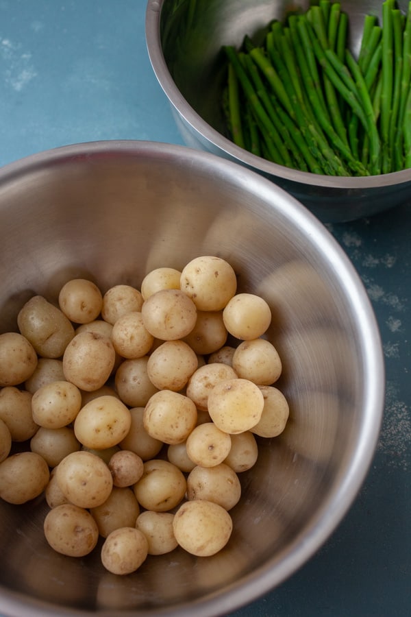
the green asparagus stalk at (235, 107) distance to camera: 702 mm.
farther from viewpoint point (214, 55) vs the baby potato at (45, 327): Point (214, 55).
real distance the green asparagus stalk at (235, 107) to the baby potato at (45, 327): 264 mm.
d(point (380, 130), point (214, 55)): 155 mm.
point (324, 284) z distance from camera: 515 mm.
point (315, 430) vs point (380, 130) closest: Point (315, 430).
